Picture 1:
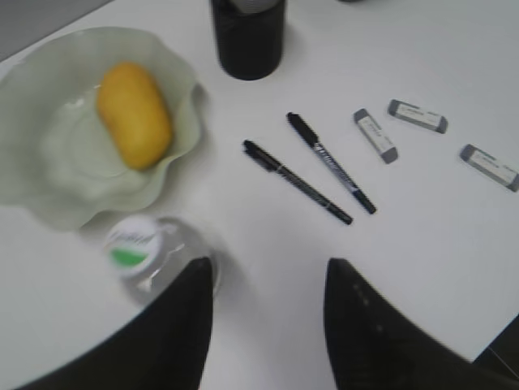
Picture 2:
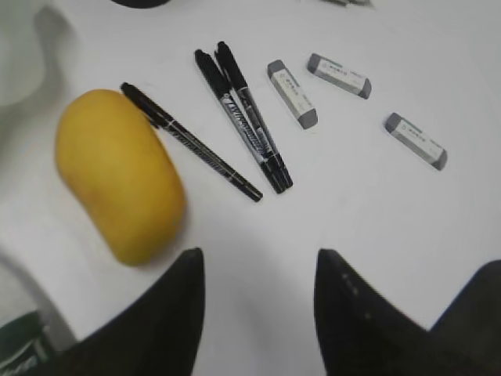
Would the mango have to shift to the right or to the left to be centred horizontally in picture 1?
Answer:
right
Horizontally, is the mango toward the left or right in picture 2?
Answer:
left
